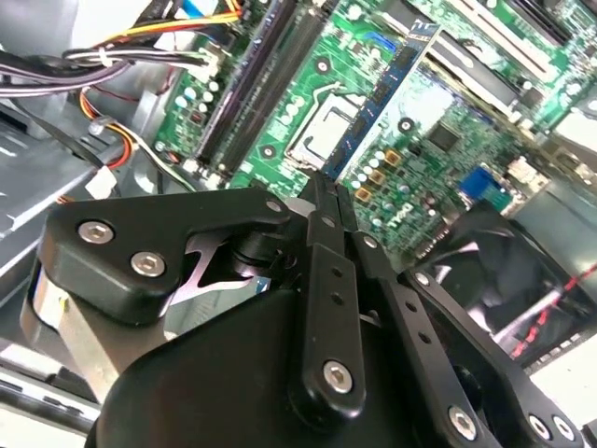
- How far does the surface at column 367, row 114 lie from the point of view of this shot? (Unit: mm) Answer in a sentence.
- Looking through the camera, the surface at column 367, row 114 is about 178 mm away.
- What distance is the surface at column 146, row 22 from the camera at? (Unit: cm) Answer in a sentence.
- Looking through the camera, the surface at column 146, row 22 is about 20.1 cm away.
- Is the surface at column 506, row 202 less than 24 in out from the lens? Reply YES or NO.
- YES
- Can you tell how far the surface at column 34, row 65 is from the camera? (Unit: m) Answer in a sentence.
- The depth of the surface at column 34, row 65 is 0.195 m.
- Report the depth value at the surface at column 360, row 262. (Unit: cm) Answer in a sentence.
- In this image, the depth of the surface at column 360, row 262 is roughly 11.7 cm.
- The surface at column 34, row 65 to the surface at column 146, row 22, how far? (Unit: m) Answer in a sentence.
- The straight-line distance between the surface at column 34, row 65 and the surface at column 146, row 22 is 0.064 m.
